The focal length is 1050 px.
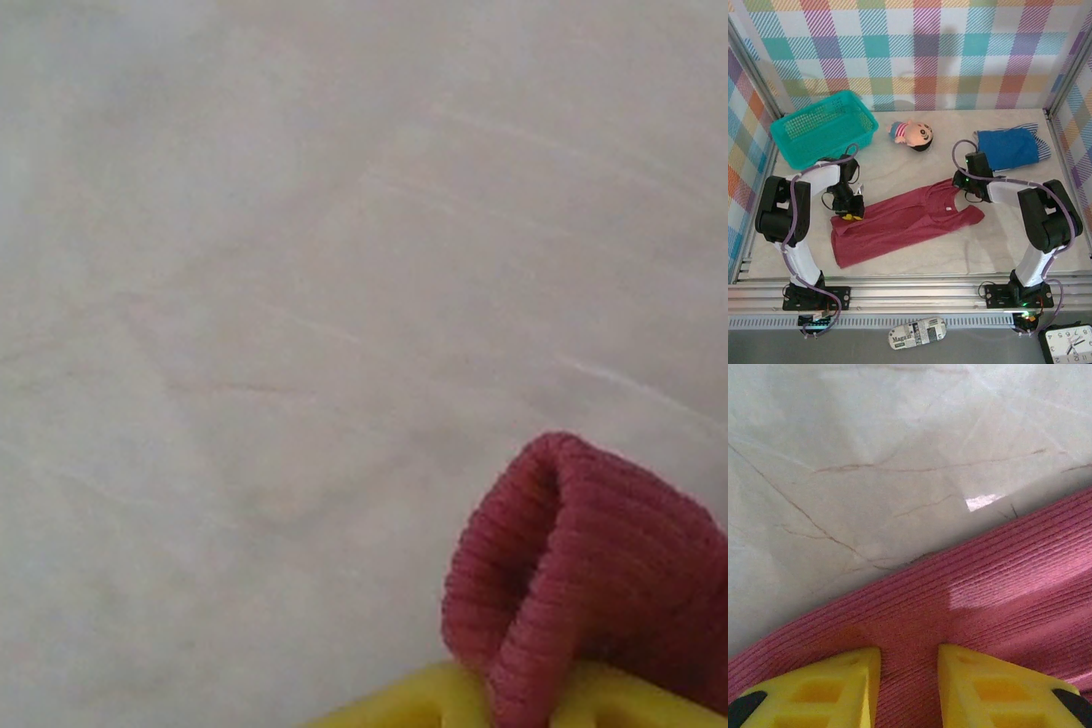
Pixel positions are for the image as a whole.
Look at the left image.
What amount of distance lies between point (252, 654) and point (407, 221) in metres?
0.06

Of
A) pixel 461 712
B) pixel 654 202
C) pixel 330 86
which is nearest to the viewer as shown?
pixel 461 712

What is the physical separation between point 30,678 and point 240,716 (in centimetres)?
4.2

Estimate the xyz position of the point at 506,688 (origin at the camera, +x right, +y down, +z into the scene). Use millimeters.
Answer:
(11, 26, 83)

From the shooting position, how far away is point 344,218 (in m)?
0.15

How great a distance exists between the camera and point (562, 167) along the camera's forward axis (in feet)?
0.42

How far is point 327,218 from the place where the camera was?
0.484ft

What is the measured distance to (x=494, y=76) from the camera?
135 mm

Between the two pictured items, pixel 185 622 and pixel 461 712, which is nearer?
pixel 461 712

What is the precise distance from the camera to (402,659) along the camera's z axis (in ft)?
0.44

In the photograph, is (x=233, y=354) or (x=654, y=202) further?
(x=233, y=354)

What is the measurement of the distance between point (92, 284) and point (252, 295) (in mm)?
33

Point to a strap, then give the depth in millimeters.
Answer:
(584, 536), 85 millimeters

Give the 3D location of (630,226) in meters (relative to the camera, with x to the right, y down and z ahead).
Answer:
(0.032, -0.016, 0.122)

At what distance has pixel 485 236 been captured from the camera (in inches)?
5.24

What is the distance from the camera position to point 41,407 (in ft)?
0.58

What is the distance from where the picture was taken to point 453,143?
13.7cm

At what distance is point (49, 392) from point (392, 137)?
0.07 metres
